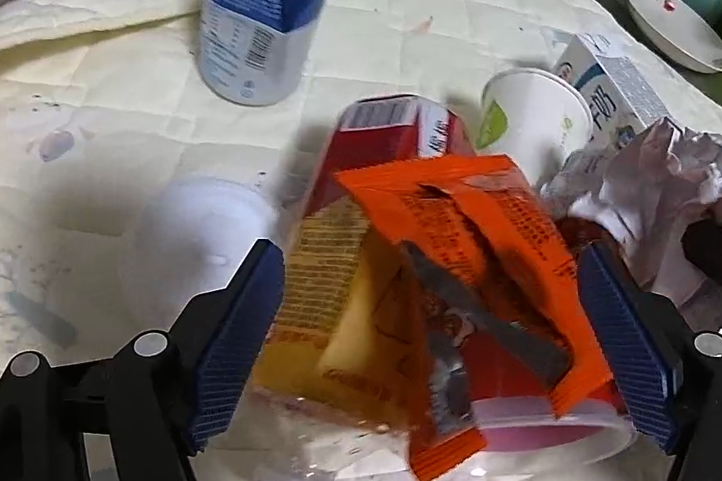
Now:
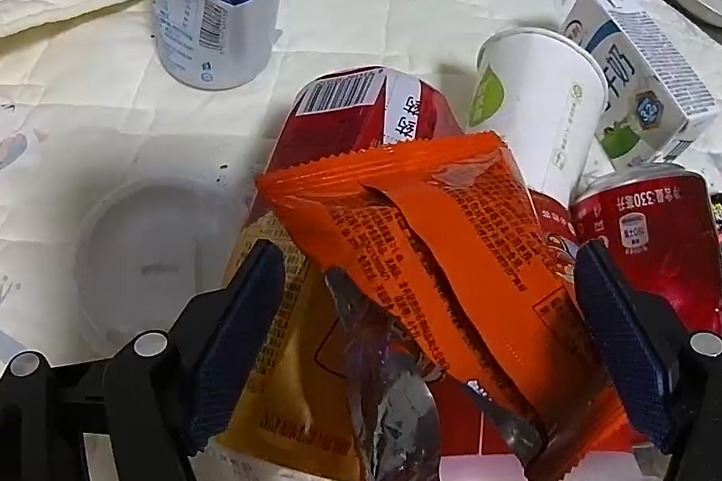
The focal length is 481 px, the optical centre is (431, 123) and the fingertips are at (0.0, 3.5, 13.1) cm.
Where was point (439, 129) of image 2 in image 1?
[460, 148]
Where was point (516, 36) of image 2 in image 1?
[518, 75]
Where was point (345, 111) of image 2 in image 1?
[386, 129]
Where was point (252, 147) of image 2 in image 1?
[287, 157]
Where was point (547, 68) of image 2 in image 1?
[544, 103]
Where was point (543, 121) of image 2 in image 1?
[540, 147]
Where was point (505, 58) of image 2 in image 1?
[508, 93]
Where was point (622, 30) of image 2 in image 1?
[606, 72]
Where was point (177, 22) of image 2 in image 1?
[225, 43]
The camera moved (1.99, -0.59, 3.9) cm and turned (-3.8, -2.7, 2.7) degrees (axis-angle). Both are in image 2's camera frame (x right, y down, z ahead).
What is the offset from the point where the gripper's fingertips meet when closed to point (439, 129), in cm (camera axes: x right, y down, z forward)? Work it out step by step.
Match in image 1: (460, 148)
Lens distortion: small
Corrected for the turn = (460, 148) rotated by (3.8, 2.7, -2.7) degrees = (483, 114)
Parallax in x = 483 - 439 = 44 px
Pixels from centre = 483 - 431 = 52 px
Depth = (focal length · move right - pixels from centre · move ahead) / parallax = (481 · 1.99 - 52 · 3.9) / 44 = (957.19 - 202.8) / 44 = 754.39 / 44 = 17.1 cm
Right of the camera = (x - centre x) · depth / focal length = (439 - 431) · 17.1 / 481 = 0.3 cm
Down from the camera = (y - centre y) · depth / focal length = (129 - 123) · 17.1 / 481 = 0.2 cm
Offset = (right, down, depth) - fingertips = (0.3, 0.2, 17.1) - (0.0, 3.5, 13.1) = (0.3, -3.3, 4.0) cm
If I closed now, would that point be between the fingertips? no
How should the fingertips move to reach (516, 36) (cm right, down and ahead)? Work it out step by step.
Match in image 1: (518, 75)
Lens distortion: small
Corrected for the turn = (518, 75) rotated by (3.8, 2.7, -2.7) degrees = (539, 37)
Parallax in x = 539 - 516 = 23 px
Pixels from centre = 539 - 431 = 108 px
Depth = (focal length · move right - pixels from centre · move ahead) / parallax = (481 · 1.99 - 108 · 3.9) / 23 = (957.19 - 421.2) / 23 = 535.99 / 23 = 23.3 cm
Right of the camera = (x - centre x) · depth / focal length = (516 - 431) · 23.3 / 481 = 4.1 cm
Down from the camera = (y - centre y) · depth / focal length = (36 - 123) · 23.3 / 481 = -4.2 cm
Offset = (right, down, depth) - fingertips = (4.1, -4.2, 23.3) - (0.0, 3.5, 13.1) = (4.1, -7.7, 10.2) cm
If I closed now, would that point be between the fingertips? no
